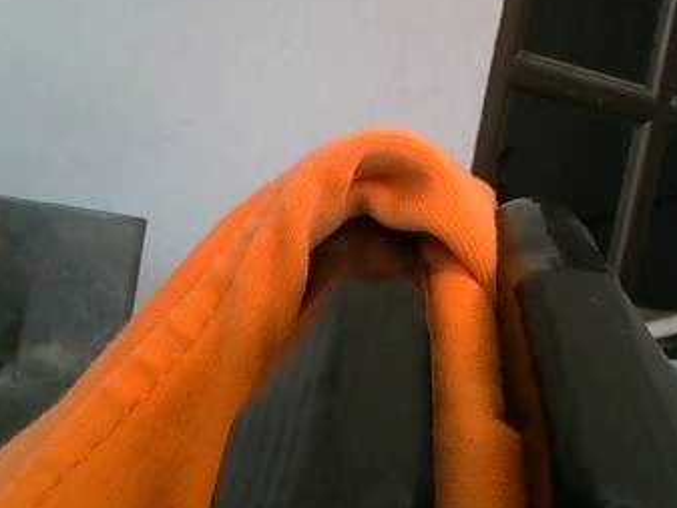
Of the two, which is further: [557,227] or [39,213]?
[39,213]

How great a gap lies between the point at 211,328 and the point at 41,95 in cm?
57.2

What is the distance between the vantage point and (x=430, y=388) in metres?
0.066

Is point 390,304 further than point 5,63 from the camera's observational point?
No

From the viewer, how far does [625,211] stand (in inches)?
38.53

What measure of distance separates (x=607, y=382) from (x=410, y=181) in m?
0.033

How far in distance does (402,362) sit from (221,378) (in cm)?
2.2

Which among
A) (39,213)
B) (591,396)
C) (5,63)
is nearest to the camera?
(591,396)

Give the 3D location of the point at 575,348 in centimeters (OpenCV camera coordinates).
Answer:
(1.9, 0.8, 6.7)

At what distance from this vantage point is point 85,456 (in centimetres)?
7.7

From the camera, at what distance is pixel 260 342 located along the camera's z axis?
81 mm

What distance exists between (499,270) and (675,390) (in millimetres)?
23

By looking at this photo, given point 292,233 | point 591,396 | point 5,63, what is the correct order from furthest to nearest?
point 5,63 → point 292,233 → point 591,396

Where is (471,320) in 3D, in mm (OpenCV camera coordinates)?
(13, 6, 77)

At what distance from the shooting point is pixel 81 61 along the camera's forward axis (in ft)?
1.999

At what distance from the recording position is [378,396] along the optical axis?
64 millimetres

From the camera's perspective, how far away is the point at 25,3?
1.923ft

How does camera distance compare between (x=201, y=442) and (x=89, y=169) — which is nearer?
(x=201, y=442)

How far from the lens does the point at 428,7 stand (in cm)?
73.3

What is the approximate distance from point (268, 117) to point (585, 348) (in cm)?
63.0

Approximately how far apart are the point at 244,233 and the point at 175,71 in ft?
1.901

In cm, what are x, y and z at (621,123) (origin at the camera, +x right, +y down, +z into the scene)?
(33.9, -15.6, 94.9)

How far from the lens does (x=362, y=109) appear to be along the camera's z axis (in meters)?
0.721
